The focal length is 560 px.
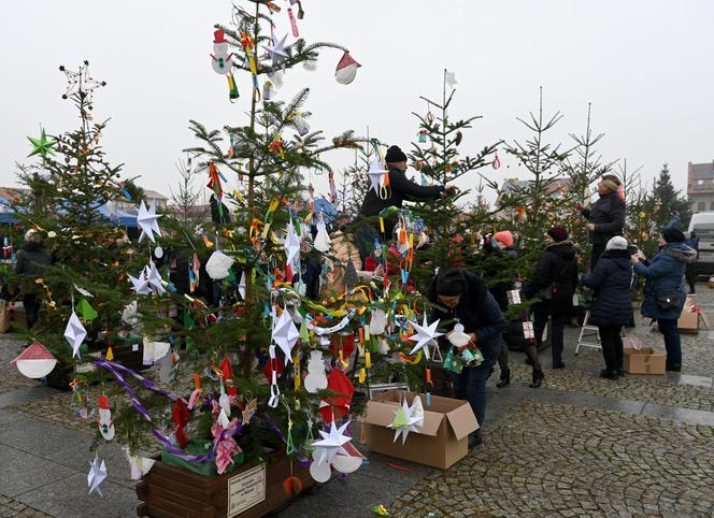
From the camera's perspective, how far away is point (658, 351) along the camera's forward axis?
8742 mm

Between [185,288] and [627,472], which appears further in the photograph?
[185,288]

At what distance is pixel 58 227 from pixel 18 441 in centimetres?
285

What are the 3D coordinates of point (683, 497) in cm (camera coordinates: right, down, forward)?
(223, 163, 385)

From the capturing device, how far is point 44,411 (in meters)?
5.98

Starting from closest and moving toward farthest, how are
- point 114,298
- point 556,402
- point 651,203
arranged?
1. point 114,298
2. point 556,402
3. point 651,203

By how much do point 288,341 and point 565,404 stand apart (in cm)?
423

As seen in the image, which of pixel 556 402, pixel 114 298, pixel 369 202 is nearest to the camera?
pixel 114 298

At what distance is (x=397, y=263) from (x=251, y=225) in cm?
182

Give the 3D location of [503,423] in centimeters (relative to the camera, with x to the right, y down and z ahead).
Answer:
(142, 160, 544)

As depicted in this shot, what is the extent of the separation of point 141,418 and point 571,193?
9715mm

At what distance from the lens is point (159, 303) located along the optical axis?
3383mm

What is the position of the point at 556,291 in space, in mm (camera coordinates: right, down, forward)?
(2698, 444, 7609)

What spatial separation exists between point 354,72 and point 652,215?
1650 centimetres

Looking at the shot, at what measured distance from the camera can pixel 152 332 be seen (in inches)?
121

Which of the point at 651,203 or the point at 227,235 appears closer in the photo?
the point at 227,235

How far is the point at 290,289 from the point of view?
3.22 metres

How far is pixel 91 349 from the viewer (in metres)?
7.04

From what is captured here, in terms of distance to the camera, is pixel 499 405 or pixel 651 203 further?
pixel 651 203

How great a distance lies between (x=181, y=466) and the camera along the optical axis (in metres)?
3.34

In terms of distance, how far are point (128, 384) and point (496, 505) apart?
249 cm

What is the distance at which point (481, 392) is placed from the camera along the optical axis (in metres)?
4.90

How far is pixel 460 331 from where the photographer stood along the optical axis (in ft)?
13.3
